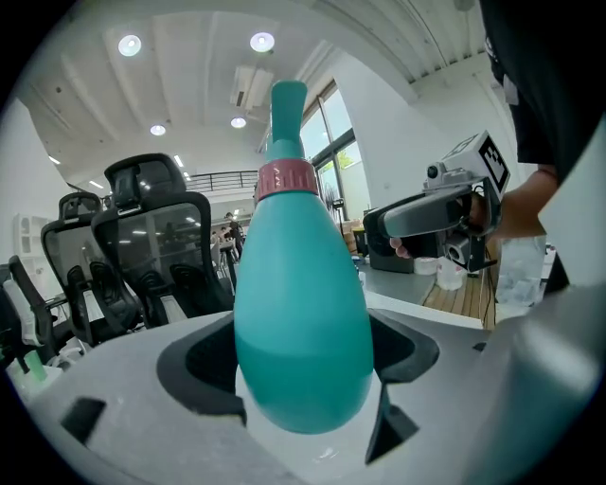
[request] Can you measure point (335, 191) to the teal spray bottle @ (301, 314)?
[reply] 153.8 inches
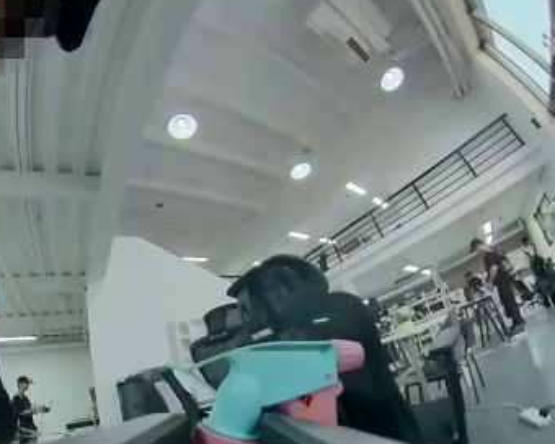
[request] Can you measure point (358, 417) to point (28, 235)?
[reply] 126.5 inches
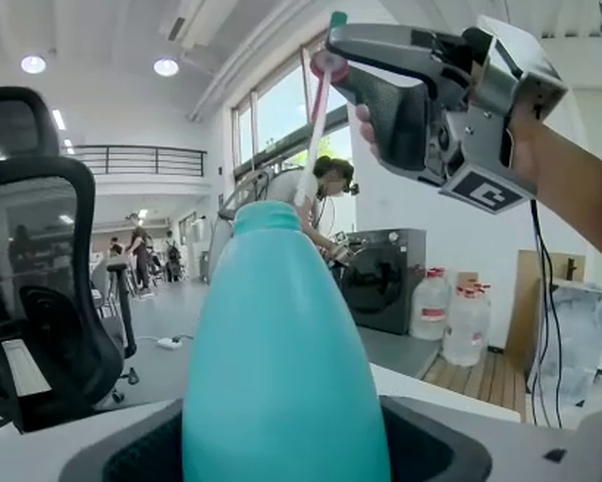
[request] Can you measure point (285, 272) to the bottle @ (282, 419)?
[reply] 2.3 inches
